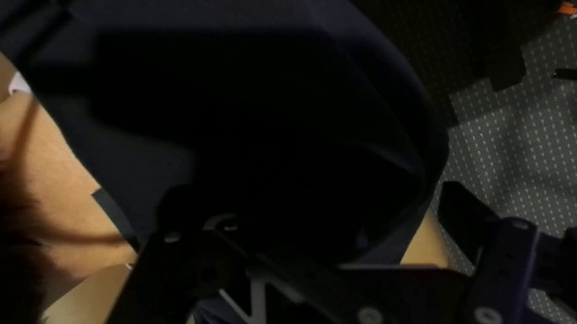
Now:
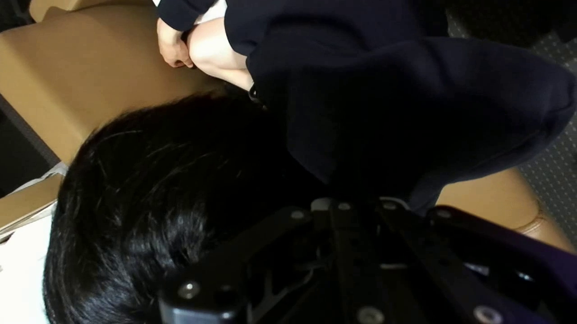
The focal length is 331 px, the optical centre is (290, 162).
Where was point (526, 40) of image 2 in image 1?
[461, 81]
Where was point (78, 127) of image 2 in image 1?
out of view
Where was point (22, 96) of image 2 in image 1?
out of view
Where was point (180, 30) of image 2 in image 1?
out of view
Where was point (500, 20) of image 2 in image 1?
[440, 54]
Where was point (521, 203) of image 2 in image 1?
[431, 258]
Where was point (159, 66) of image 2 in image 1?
out of view
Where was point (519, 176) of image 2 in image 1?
[434, 227]
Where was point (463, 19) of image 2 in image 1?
[405, 44]
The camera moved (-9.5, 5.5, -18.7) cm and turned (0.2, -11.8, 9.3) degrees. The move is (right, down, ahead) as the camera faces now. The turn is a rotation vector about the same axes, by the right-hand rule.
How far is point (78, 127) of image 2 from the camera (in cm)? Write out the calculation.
In image 1: out of view, so can't triangulate
Estimated depth ≈ 71.9 cm
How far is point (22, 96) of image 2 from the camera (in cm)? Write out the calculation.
In image 1: out of view, so can't triangulate
Estimated depth ≈ 72.7 cm
